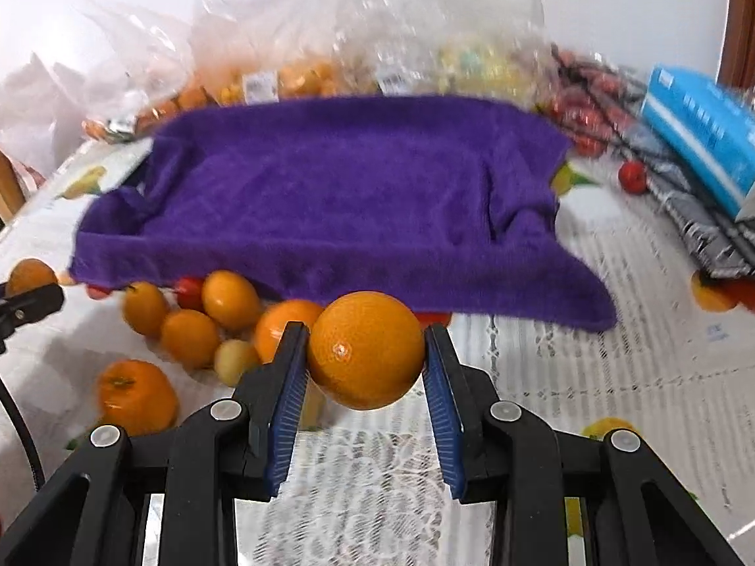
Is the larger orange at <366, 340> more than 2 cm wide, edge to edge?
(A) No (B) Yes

B

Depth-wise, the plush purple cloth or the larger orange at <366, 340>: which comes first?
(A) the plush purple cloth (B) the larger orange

B

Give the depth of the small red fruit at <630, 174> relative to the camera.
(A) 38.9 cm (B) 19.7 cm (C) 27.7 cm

C

